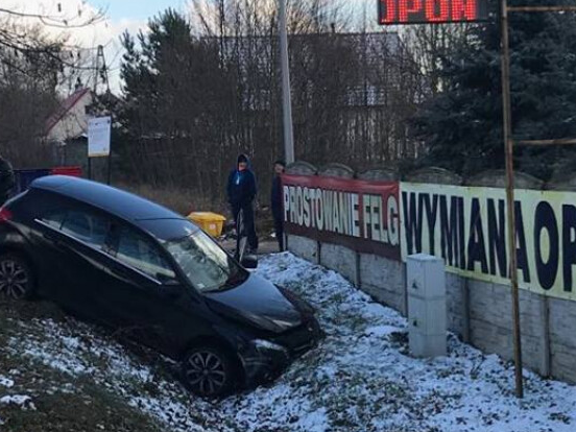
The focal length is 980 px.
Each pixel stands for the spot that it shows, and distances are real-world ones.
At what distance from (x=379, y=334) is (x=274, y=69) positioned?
83.3 ft

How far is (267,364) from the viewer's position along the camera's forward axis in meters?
9.33

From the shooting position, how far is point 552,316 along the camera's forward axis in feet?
26.6

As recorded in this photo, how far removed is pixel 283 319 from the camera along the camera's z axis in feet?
31.9

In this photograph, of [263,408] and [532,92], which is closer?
[263,408]

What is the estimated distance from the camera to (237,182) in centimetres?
1653

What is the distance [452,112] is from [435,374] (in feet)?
26.4

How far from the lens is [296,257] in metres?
15.3

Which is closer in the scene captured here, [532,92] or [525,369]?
[525,369]

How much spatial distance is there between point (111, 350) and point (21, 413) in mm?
3000

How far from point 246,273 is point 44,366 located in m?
3.39

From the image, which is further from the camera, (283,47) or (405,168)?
(283,47)

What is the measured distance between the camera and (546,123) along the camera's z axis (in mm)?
14574

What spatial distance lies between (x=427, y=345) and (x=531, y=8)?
3333 millimetres

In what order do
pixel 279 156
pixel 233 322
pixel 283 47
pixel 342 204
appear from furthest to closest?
pixel 279 156
pixel 283 47
pixel 342 204
pixel 233 322

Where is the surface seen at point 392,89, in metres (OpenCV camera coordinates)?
(3.81, -4.62, 35.80)

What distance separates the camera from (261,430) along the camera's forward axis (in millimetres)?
8247

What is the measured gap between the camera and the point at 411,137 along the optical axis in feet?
59.9

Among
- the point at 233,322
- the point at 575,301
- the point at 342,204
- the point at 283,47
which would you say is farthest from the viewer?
the point at 283,47

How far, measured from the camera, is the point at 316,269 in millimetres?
13964

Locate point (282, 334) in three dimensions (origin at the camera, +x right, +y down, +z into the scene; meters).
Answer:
(-0.06, 1.16, 9.59)

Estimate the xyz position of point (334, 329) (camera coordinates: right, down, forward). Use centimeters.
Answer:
(52, 126, 1094)

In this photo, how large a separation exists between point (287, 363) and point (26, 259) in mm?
3024
